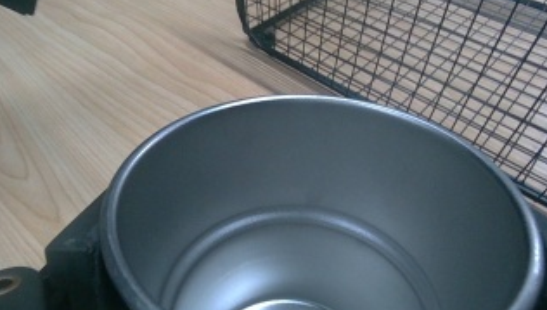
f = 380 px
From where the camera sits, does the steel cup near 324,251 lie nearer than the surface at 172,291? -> no
